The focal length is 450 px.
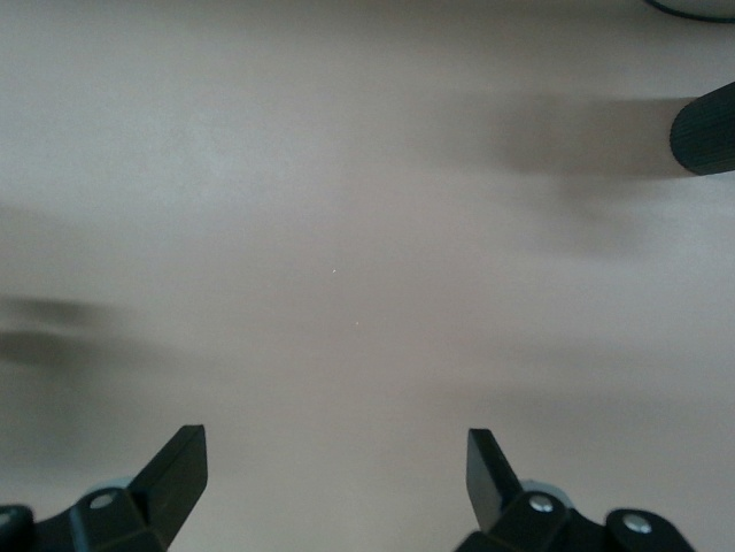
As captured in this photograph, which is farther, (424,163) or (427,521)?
(427,521)

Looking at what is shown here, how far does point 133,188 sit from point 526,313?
1.785ft

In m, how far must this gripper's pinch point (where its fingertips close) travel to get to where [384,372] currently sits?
0.441

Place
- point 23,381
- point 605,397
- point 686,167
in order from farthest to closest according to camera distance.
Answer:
point 23,381 → point 605,397 → point 686,167

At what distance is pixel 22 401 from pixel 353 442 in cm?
47.7

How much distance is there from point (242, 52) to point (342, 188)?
0.212 meters

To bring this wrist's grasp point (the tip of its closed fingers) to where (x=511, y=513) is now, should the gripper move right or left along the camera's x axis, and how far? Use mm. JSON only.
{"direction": "right", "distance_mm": 44}

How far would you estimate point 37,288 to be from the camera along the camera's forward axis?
0.609 metres

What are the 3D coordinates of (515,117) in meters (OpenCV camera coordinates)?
(0.181, -0.200, 0.552)

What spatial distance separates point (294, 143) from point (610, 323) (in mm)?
471

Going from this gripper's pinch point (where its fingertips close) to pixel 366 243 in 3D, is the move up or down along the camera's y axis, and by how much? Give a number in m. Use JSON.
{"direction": "up", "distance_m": 0.105}

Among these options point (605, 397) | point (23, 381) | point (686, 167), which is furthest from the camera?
point (23, 381)

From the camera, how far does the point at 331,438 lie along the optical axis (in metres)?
0.613

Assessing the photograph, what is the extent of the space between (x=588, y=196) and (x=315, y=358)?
1.350 ft

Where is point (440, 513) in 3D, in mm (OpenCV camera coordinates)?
(98, 329, 618)

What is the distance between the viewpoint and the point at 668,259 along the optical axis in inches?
22.16

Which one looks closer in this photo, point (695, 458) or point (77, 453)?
point (695, 458)

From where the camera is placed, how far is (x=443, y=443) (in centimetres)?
60.6

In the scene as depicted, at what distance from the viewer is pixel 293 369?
1.982 feet

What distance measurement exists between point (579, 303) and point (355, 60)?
0.421 metres

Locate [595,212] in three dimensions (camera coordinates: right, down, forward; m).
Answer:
(0.286, -0.083, 0.561)

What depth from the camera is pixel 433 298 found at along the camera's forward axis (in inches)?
22.97

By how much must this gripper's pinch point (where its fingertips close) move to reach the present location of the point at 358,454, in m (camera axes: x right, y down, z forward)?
(-0.005, 0.185, 0.450)

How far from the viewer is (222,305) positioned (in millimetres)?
599

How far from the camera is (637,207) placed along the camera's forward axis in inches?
21.94

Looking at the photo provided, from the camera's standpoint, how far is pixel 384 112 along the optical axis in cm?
55.9

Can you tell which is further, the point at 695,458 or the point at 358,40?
the point at 695,458
